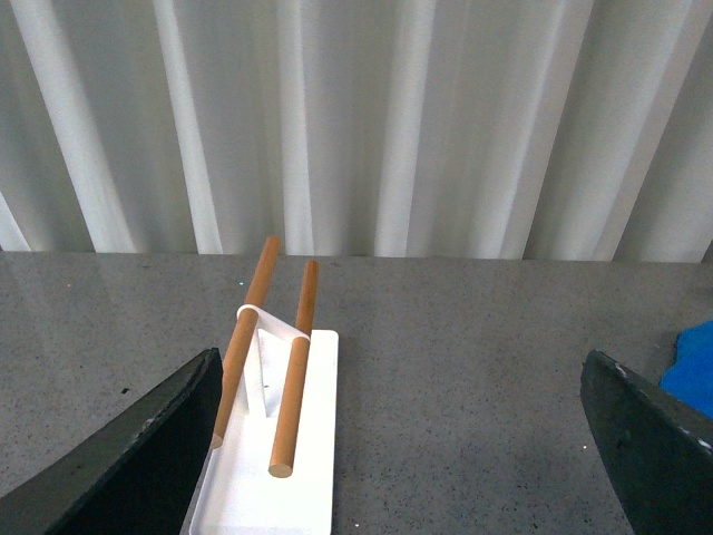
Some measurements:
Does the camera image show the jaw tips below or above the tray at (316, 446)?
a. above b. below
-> a
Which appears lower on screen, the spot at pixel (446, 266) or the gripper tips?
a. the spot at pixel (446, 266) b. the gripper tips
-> b
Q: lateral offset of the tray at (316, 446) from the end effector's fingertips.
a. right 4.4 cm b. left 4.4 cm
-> b
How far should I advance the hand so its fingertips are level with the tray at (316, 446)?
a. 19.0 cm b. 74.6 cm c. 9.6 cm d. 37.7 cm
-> a
